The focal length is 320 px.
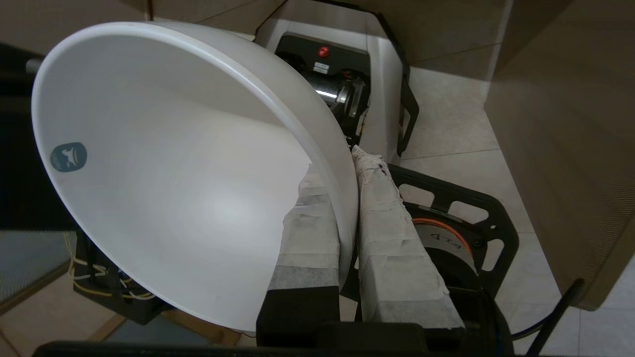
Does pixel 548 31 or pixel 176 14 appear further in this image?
pixel 176 14

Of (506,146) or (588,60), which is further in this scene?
(506,146)

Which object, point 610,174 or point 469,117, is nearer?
point 610,174

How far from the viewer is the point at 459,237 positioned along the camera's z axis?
1.081ft

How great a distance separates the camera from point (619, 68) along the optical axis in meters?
0.337

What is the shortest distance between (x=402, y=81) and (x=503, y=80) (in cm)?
24.9

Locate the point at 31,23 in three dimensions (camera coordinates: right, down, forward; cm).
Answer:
(-86.3, -47.2, 93.8)

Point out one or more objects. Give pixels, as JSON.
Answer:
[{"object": "dish", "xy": [173, 173]}]

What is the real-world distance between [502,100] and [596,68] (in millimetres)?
421

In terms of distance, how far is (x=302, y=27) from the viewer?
89.5 centimetres

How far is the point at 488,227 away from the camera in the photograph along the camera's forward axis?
356 mm

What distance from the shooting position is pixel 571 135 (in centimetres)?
41.0

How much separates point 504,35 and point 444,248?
2.807ft

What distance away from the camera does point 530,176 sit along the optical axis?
0.525 meters

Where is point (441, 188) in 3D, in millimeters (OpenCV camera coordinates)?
(134, 8, 354)

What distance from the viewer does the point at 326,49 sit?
0.874 meters

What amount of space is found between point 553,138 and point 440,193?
243mm

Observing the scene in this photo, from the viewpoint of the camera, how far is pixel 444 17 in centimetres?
93.5
